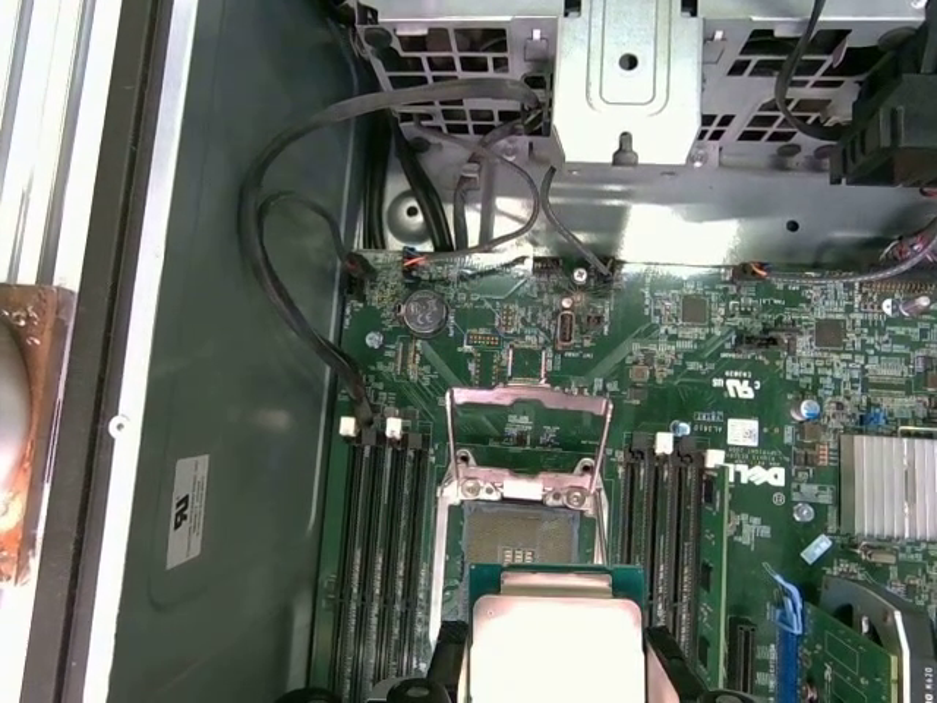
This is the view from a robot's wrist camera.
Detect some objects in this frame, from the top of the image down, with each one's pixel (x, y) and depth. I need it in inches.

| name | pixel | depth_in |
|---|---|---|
| black cable | [785, 76] | 8.3 |
| black cable | [378, 141] | 11.9 |
| black cable | [435, 220] | 11.5 |
| black cable | [460, 227] | 11.6 |
| black cable | [912, 261] | 9.5 |
| black cable | [264, 271] | 7.3 |
| green expansion card | [728, 441] | 10.0 |
| black memory slot | [357, 454] | 10.5 |
| black memory slot | [693, 467] | 9.8 |
| black memory slot | [417, 472] | 10.4 |
| black memory slot | [630, 472] | 10.0 |
| black memory slot | [650, 481] | 9.9 |
| silver heatsink | [887, 484] | 9.2 |
| black memory slot | [675, 522] | 9.8 |
| black memory slot | [663, 535] | 9.8 |
| black memory slot | [385, 664] | 10.1 |

